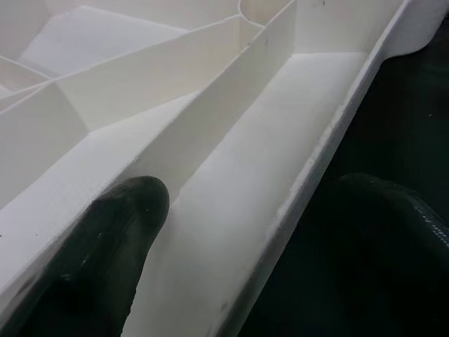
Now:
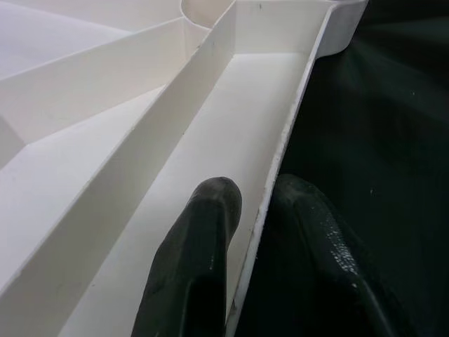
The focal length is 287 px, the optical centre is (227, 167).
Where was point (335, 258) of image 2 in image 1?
on the gripper
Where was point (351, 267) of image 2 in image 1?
on the gripper
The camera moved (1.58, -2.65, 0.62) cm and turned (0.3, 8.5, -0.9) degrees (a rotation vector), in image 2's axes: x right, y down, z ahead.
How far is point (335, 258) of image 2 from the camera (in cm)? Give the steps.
In image 1: it moves with the camera, so can't triangulate
Depth ≈ 6.0 cm
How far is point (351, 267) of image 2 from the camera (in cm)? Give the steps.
In image 1: it moves with the camera, so can't triangulate
Depth ≈ 5.8 cm
